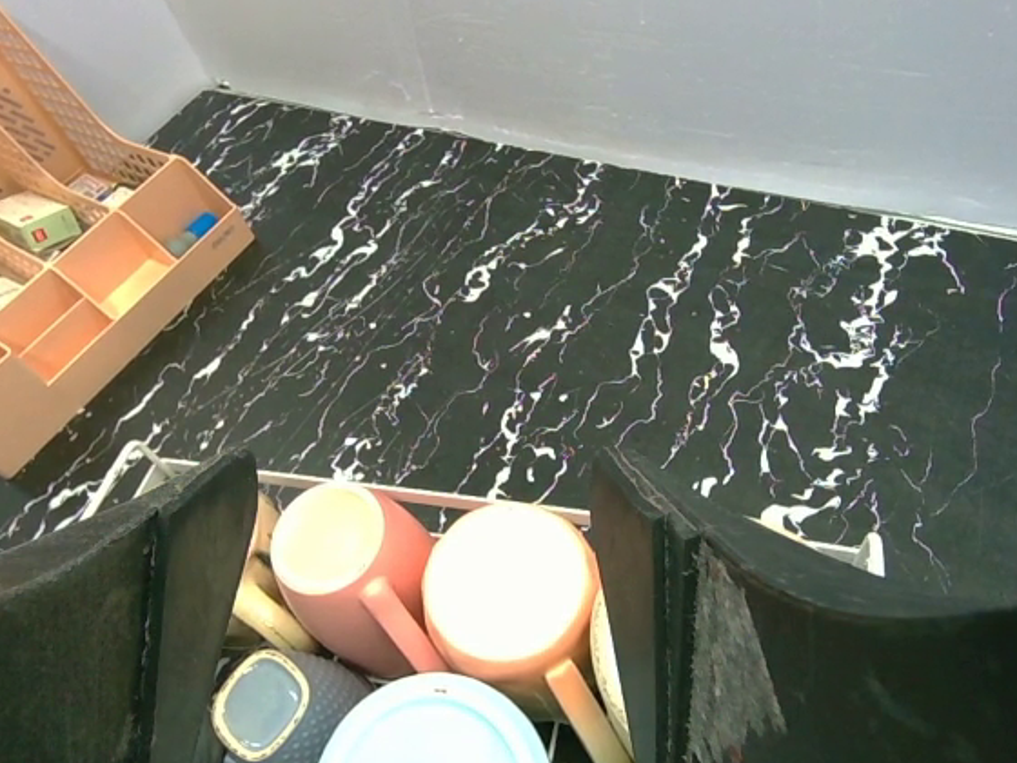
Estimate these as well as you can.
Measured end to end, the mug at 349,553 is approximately 3.8 inches.
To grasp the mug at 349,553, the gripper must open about 2.6 inches.
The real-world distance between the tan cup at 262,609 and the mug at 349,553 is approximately 3.0 inches.
